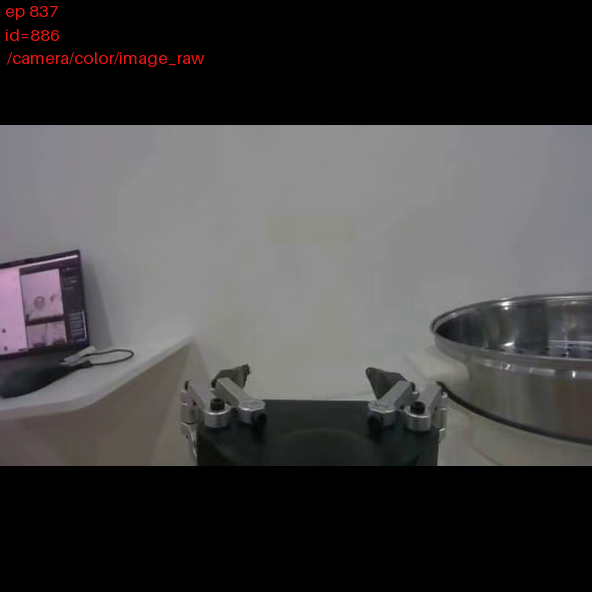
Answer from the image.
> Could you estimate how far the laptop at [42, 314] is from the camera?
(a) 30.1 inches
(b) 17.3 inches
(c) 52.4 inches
a
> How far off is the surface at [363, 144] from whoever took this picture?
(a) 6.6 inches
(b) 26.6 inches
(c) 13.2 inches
b
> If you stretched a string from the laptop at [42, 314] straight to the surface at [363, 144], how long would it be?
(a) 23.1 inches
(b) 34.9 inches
b
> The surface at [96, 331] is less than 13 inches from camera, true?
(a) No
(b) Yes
a
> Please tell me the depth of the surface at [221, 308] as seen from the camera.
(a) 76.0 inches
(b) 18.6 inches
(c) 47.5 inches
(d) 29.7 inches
d
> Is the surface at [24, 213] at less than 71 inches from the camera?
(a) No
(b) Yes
b
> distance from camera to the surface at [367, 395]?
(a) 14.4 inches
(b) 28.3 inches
b
